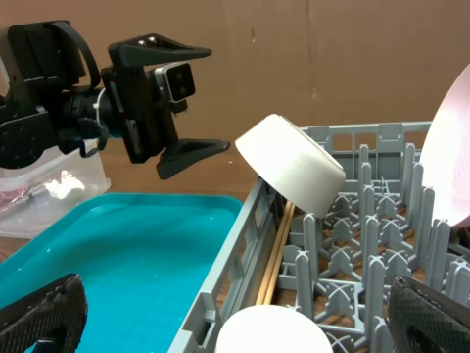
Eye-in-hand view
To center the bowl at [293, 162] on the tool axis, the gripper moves 4.8 cm right and 3.2 cm down.
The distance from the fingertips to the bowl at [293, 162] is 19.0 cm.
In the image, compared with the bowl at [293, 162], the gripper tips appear lower.
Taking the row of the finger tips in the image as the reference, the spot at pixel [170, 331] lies below it.
